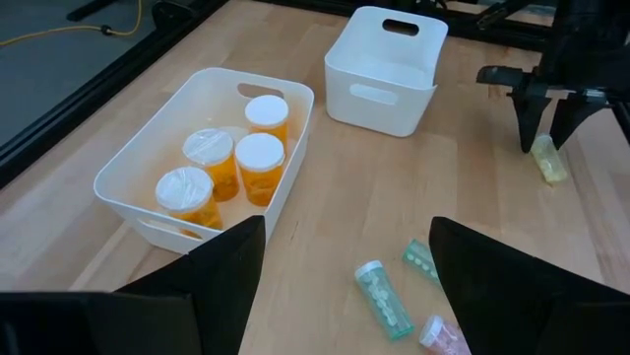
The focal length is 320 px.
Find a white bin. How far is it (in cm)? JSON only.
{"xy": [381, 60], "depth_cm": 53.2}
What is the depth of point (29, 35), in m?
2.125
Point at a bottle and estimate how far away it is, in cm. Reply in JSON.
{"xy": [209, 146], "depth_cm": 29.4}
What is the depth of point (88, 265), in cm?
28.9
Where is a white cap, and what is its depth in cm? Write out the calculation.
Position in the image: (259, 153)
Opposite edges: (235, 152), (283, 152)
Size in pixels = 283 − 235 = 48 px
Physical size ≈ 4.4 cm
Distance from the camera = focal length × physical size ÷ size in pixels = 320 × 4.4 ÷ 48 = 29.3 cm
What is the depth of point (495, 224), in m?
0.343
